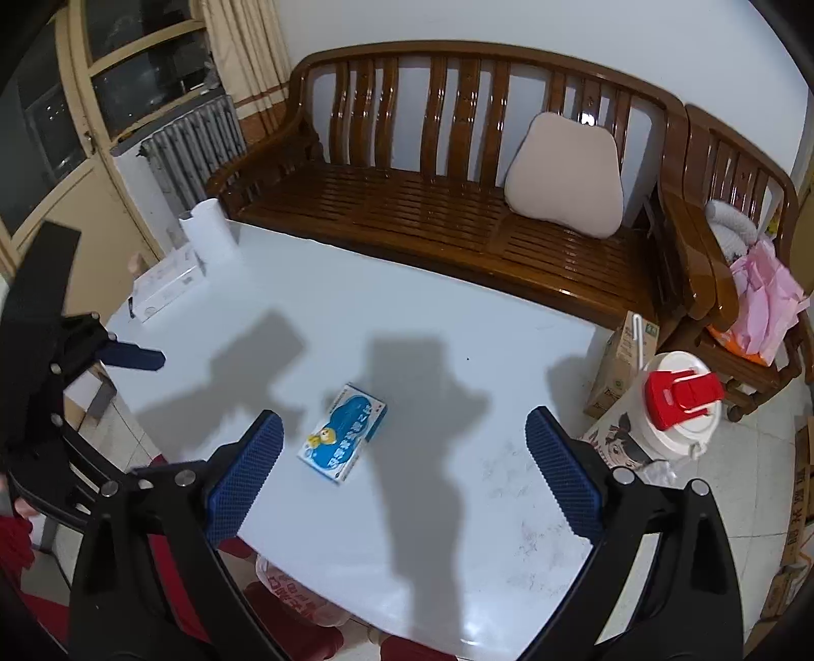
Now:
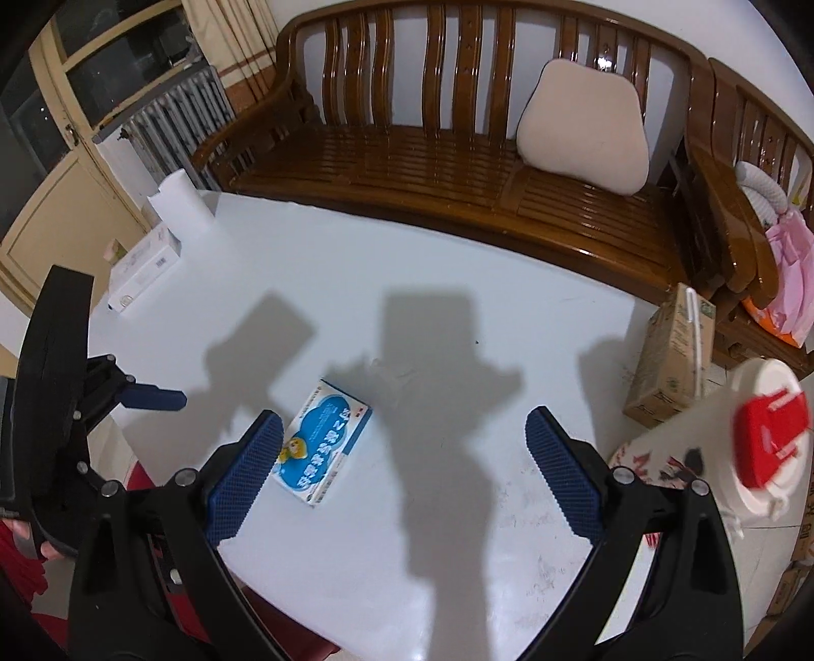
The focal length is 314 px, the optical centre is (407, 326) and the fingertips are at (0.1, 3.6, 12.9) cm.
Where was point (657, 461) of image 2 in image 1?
[603, 432]
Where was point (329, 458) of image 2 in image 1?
[354, 444]
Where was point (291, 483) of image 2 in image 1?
[322, 464]
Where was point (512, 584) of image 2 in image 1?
[500, 546]
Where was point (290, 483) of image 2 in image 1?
[321, 463]
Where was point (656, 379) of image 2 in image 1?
[604, 381]
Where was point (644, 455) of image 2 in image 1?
[595, 432]
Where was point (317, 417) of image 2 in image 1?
[344, 411]
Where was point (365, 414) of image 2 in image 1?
[383, 410]
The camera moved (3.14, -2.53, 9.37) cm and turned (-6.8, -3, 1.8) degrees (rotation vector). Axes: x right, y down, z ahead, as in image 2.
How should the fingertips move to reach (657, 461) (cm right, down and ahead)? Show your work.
In image 1: (603, 432)
Lens distortion: too large to triangulate
Depth by eye ≈ 14.4 cm
Right of the camera ≈ 16.6 cm
Down from the camera ≈ 9.1 cm
From the fingertips = (right, down, depth) − fingertips = (16.6, 9.1, 14.4) − (0.1, 3.6, 12.9) = (16.5, 5.5, 1.5) cm
Is that point where the fingertips would close? no
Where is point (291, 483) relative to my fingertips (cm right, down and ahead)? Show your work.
In image 1: (322, 464)
Lens distortion: too large to triangulate
Depth by eye ≈ 24.8 cm
Right of the camera ≈ -10.7 cm
Down from the camera ≈ 14.5 cm
From the fingertips = (right, down, depth) − fingertips = (-10.7, 14.5, 24.8) − (0.1, 3.6, 12.9) = (-10.8, 10.9, 11.9) cm
Is that point where the fingertips would close? no
